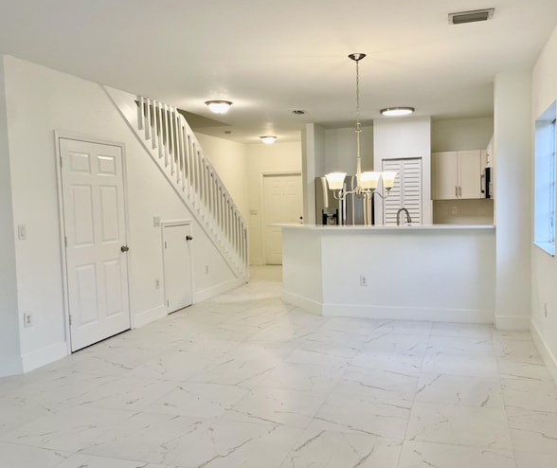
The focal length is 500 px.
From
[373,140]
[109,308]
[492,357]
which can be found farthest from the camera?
[373,140]

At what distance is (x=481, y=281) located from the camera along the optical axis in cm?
501

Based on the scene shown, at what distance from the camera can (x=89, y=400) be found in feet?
11.1

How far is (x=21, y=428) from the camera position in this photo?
2985 millimetres

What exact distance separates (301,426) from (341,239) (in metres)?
2.86

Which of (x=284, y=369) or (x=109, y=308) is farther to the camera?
(x=109, y=308)

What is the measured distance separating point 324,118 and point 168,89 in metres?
2.75

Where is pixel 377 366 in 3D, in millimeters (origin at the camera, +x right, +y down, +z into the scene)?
(765, 1020, 3835)

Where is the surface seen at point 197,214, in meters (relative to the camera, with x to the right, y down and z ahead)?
(-1.06, -0.25, 6.53)

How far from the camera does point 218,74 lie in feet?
14.7

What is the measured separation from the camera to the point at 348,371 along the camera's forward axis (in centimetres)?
372

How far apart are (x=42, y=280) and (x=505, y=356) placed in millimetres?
3817

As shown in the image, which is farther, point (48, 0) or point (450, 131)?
point (450, 131)

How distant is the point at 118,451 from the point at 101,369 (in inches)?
57.7

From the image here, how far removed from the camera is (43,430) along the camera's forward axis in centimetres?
295

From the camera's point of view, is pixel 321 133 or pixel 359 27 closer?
pixel 359 27

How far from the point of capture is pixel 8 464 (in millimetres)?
2578

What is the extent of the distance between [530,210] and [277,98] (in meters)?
2.87

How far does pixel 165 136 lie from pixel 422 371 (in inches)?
165

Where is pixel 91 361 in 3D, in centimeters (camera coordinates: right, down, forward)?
(-157, 107, 423)

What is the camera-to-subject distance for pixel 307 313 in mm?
5710

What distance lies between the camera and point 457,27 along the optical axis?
338 cm

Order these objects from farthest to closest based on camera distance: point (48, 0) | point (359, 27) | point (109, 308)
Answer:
point (109, 308), point (359, 27), point (48, 0)
